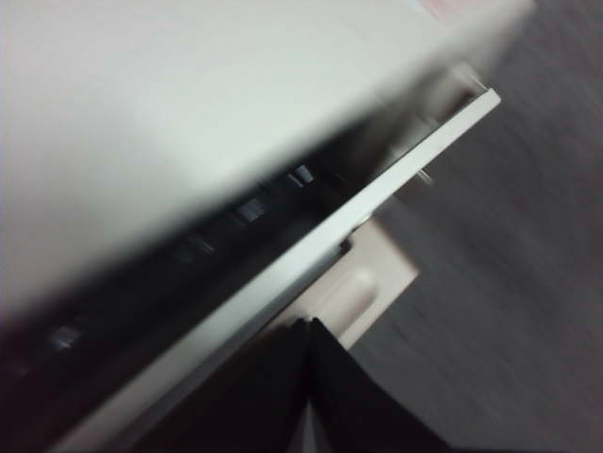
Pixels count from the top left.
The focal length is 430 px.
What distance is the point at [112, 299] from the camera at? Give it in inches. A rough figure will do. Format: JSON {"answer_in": 5}
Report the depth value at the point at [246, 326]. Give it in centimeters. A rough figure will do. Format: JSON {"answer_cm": 13}
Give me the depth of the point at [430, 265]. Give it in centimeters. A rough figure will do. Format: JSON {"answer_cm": 35}
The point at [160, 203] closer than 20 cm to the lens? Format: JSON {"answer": true}
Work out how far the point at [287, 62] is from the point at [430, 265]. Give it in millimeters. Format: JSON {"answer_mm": 247}
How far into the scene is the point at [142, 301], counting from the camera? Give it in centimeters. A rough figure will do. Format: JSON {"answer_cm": 14}
